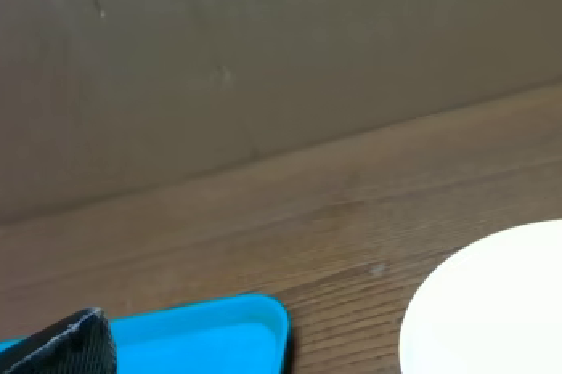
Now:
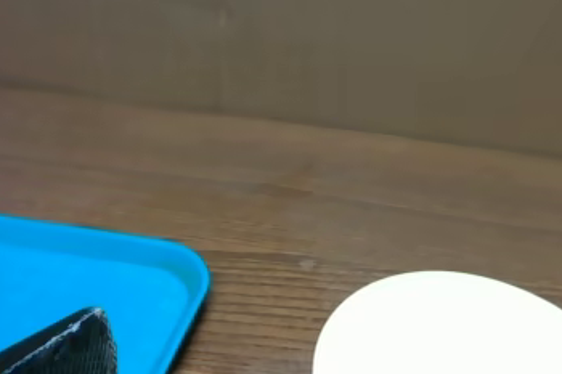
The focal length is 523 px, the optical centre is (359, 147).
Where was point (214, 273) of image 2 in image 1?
[293, 309]
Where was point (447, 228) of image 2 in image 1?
[503, 186]
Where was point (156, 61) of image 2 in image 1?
[186, 136]
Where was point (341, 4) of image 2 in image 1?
[325, 14]
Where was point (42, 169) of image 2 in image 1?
[121, 270]
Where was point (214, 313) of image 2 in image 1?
[305, 347]
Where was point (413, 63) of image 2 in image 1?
[415, 41]
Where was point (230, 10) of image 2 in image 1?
[229, 63]
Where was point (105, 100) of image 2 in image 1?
[157, 187]
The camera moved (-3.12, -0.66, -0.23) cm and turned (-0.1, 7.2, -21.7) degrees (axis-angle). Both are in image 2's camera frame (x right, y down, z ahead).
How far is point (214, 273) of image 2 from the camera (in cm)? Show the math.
Match in image 1: (293, 309)
Lens distortion: small
Corrected for the turn = (293, 309) rotated by (0.1, -7.2, 21.7) degrees = (169, 264)
Parallax in x = 169 - 214 = -45 px
Pixels from centre = 169 - 359 = -190 px
Depth = (focal length · move right - pixels from centre · move ahead) / parallax = (523 · (-3.12) - (-190) · (-0.23)) / (-45) = (-1631.76 - 43.7) / (-45) = -1675.46 / (-45) = 37.2 cm
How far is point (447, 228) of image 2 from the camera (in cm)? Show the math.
Match in image 1: (503, 186)
Lens distortion: small
Corrected for the turn = (503, 186) rotated by (0.1, -7.2, 21.7) degrees = (412, 221)
Parallax in x = 412 - 447 = -35 px
Pixels from centre = 412 - 359 = 53 px
Depth = (focal length · move right - pixels from centre · move ahead) / parallax = (523 · (-3.12) - 53 · (-0.23)) / (-35) = (-1631.76 - (-12.19)) / (-35) = -1619.57 / (-35) = 46.3 cm
